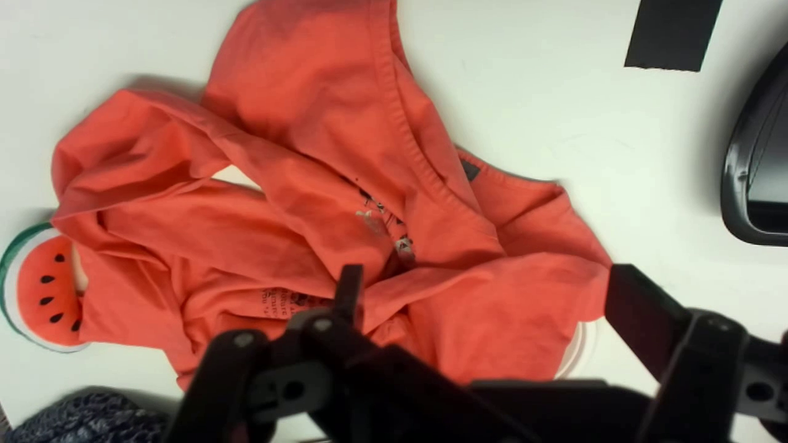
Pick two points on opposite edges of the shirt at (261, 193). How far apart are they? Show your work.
Real span ≈ 37.7 cm
Edges: (58, 198), (562, 187)
Apparent span = √((562 − 58)² + (198 − 187)²) = 504 px
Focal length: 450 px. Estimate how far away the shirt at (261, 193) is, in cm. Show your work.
Depth = focal length × real span ÷ apparent span = 450 × 37.7 ÷ 504 = 33.7 cm
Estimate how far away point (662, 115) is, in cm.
32.1
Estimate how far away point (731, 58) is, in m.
0.302
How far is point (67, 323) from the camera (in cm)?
42.5
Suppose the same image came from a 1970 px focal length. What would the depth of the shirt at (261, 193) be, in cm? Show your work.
Depth = focal length × real span ÷ apparent span = 1970 × 37.7 ÷ 504 = 147.4 cm
